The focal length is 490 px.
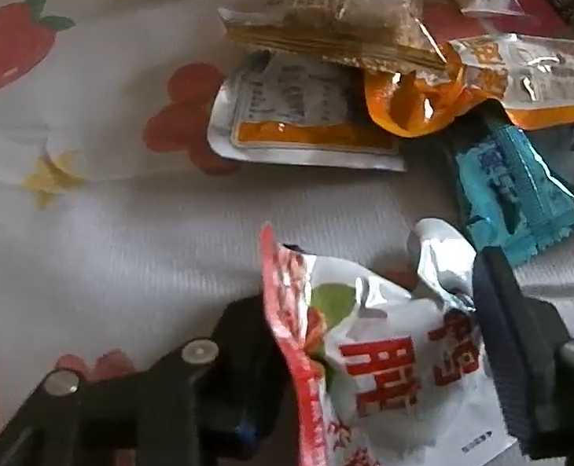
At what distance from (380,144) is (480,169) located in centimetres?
3.2

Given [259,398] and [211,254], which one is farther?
[211,254]

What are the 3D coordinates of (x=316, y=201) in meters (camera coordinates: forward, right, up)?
(0.143, 0.009, 0.009)

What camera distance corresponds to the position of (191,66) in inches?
6.97

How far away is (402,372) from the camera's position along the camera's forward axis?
0.105 meters

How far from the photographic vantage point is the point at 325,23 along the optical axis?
0.134m

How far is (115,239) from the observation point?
0.461 feet

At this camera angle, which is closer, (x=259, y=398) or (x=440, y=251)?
(x=259, y=398)

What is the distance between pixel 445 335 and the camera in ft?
0.354

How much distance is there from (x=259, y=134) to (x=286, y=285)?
0.054 meters

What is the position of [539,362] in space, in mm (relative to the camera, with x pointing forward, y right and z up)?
(73, 41, -24)

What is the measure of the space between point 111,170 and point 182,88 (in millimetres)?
42

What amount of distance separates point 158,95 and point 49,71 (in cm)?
5.9

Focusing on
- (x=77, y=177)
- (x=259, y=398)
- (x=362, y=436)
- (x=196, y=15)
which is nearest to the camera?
(x=259, y=398)

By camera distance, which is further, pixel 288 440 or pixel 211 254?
pixel 211 254

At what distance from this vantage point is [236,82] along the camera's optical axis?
0.152m

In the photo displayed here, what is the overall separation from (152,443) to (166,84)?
0.455ft

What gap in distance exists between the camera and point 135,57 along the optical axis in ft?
0.598

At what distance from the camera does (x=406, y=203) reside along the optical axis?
14.1 cm

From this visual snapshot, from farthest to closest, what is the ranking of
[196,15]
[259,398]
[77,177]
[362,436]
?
[196,15] → [77,177] → [362,436] → [259,398]

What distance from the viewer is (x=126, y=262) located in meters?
0.137

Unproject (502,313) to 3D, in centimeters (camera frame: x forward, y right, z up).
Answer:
(8.8, 4.1, -1.7)
